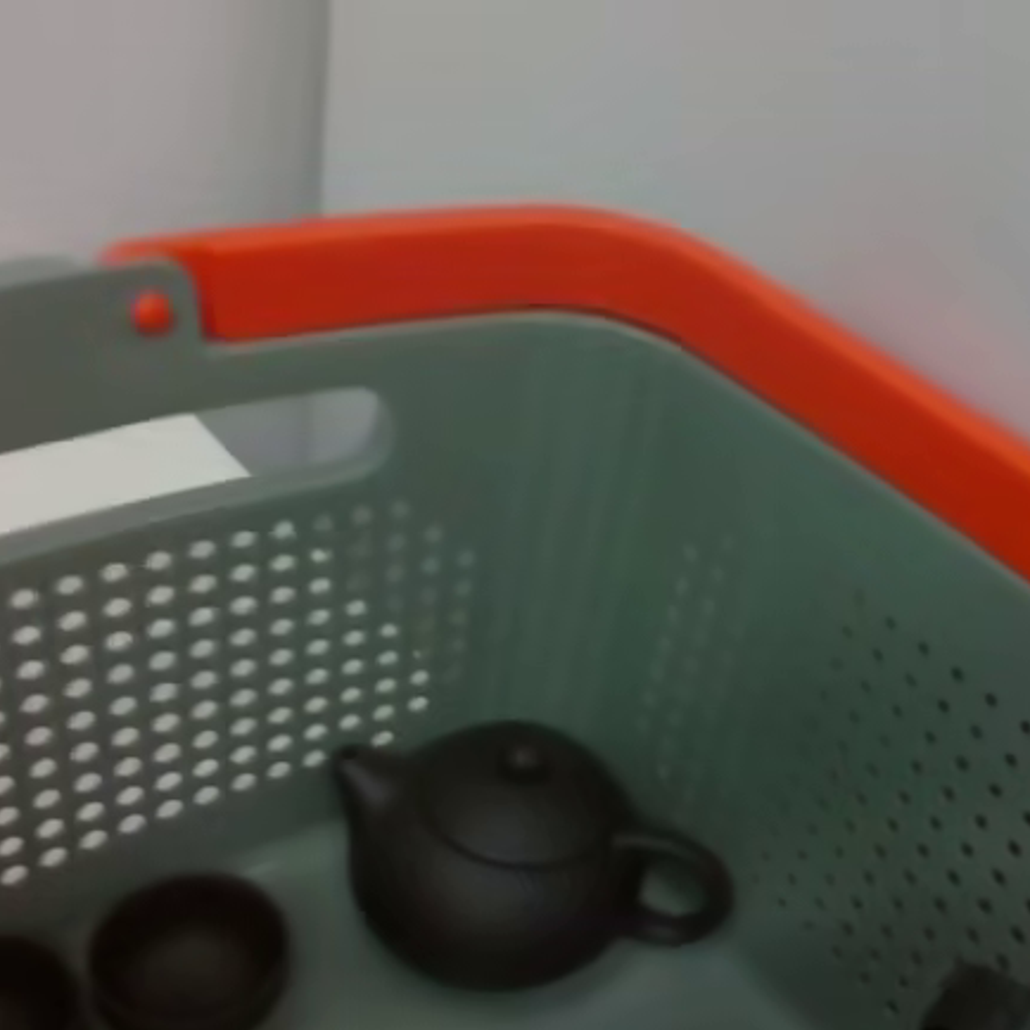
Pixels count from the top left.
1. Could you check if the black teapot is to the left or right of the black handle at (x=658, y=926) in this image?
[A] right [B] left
[B] left
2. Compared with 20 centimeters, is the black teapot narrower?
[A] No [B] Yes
[B] Yes
